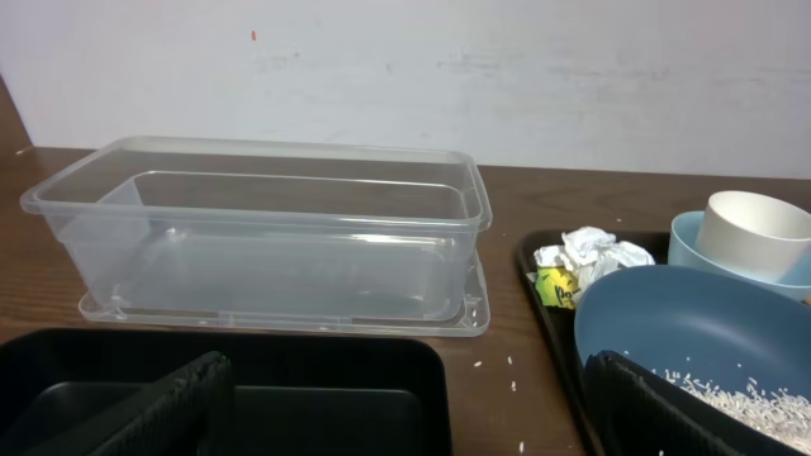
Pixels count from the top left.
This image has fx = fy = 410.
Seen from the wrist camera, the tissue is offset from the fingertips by 166 millimetres to the right.
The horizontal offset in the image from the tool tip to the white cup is 263 millimetres to the right.
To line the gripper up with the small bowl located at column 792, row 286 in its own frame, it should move 296 millimetres to the right and 106 millimetres down.
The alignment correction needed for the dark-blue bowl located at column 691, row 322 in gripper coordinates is 223 millimetres to the right and 135 millimetres down.
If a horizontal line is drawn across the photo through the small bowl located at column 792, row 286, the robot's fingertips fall below it.
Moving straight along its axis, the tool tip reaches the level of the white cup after 205 millimetres.
